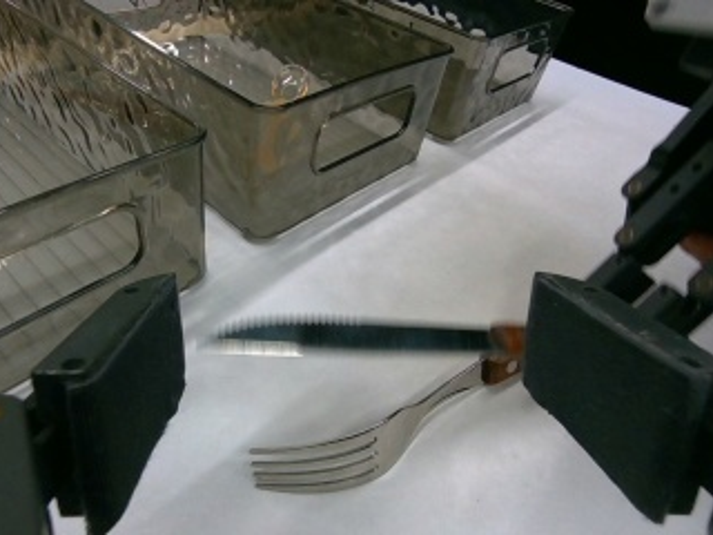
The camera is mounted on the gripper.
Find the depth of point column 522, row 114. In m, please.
0.428
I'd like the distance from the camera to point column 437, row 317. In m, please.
0.236
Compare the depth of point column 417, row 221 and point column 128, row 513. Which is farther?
point column 417, row 221
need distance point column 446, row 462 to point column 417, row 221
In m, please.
0.146
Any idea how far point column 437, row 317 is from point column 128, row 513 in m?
0.152
